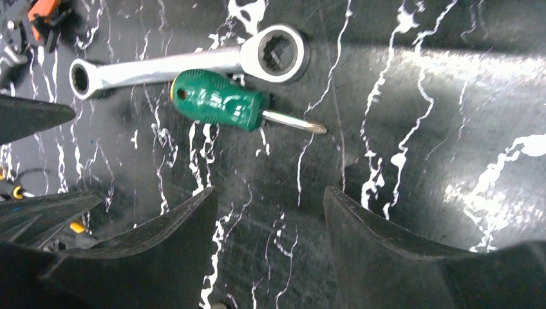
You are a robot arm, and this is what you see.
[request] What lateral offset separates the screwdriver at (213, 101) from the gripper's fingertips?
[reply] Left 32 millimeters
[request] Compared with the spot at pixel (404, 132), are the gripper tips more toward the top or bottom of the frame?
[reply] Bottom
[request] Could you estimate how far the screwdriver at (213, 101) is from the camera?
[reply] ~162 millimeters
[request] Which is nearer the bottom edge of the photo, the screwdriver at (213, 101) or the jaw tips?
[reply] The jaw tips
